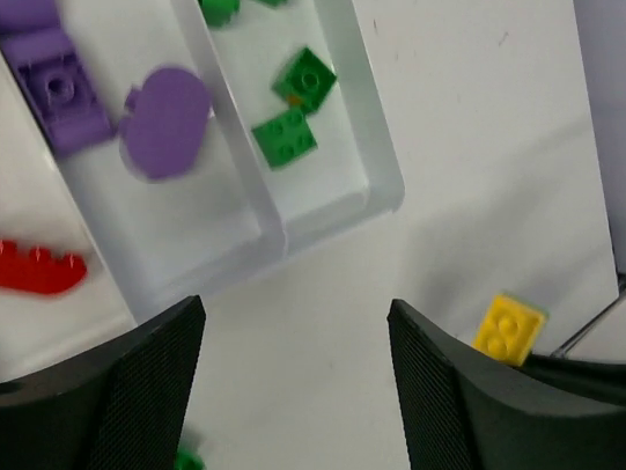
Prompt: What is the distance between the camera and point (x=594, y=315)?
Response: The z-distance from the camera to point (x=594, y=315) is 53.0 cm.

Prompt: How far does the camera sit from point (x=45, y=169)?
Response: The distance between the lens and point (x=45, y=169) is 24.9 cm.

Prompt: distance point (x=174, y=324) and point (x=45, y=169)
Response: A string stretched from point (x=174, y=324) to point (x=45, y=169) would measure 18.1 cm.

Prompt: In three-dimensional space, how far apart are point (x=540, y=236) and point (x=258, y=281)?
Response: The actual distance between point (x=540, y=236) and point (x=258, y=281) is close to 31.7 cm.

Prompt: Where along the depth axis is point (x=174, y=324), counting from the camera?
Response: Relative to the camera, point (x=174, y=324) sits at a depth of 11.9 cm.

Prompt: Can you tell if point (x=540, y=236) is closer to the camera than point (x=258, y=281)?
Response: No.

